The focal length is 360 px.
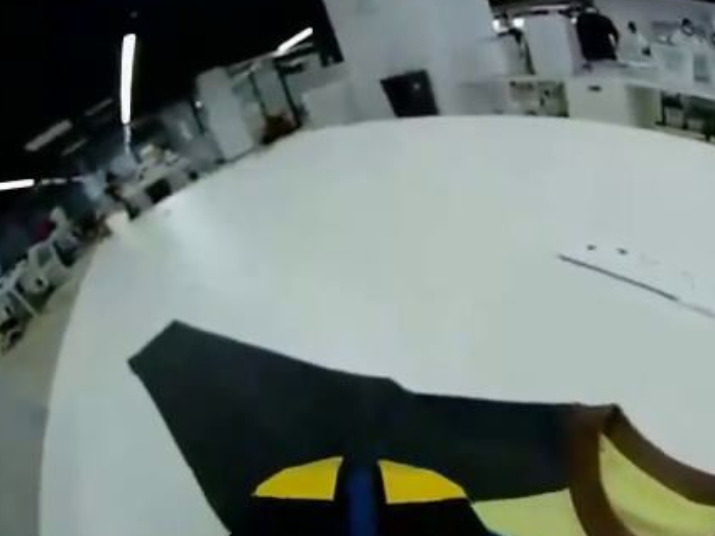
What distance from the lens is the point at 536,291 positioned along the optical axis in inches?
10.81

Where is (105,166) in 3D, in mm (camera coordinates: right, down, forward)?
(-4154, -1804, 4731)

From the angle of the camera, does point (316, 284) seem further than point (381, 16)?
No

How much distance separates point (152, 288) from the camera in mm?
560

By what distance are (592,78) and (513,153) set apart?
167.3 centimetres

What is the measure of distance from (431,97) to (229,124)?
5312mm

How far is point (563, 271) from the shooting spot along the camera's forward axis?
0.930 feet

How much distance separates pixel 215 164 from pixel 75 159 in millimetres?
2698

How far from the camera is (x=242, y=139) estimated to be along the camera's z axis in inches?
264.85

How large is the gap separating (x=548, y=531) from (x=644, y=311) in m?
0.19

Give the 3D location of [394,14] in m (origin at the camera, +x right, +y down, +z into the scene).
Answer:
(0.278, -1.983, 2.266)

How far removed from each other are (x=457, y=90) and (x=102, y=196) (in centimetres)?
552.3

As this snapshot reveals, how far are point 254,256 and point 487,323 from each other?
0.36 m

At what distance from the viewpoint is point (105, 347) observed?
43.7cm

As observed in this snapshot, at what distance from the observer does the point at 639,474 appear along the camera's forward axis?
0.12m

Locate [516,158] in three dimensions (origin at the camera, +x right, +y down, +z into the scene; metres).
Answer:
(0.270, -0.195, 0.555)

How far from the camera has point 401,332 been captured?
28.5 centimetres

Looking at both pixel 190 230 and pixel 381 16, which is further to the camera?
pixel 381 16

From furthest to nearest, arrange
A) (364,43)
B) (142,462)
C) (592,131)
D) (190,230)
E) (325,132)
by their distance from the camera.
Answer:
1. (364,43)
2. (325,132)
3. (190,230)
4. (592,131)
5. (142,462)

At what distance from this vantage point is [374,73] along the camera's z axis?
275.4cm

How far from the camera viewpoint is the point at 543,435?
0.16 metres

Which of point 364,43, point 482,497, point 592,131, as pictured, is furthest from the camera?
point 364,43

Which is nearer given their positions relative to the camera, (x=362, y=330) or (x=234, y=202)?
(x=362, y=330)
